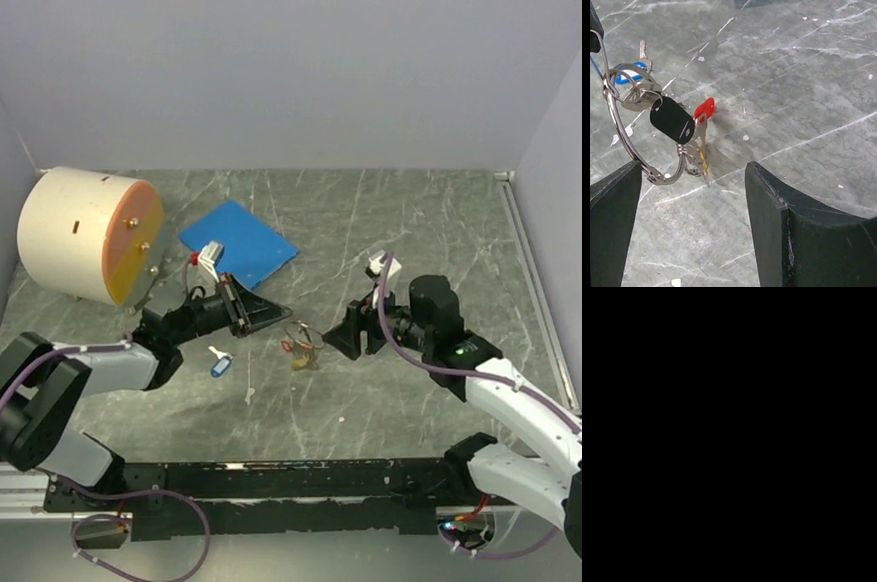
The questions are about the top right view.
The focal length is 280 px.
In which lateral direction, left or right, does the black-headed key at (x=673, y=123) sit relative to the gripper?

left

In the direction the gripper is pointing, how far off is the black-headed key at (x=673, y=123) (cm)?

4.0 centimeters

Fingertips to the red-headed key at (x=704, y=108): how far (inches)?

5.7 inches

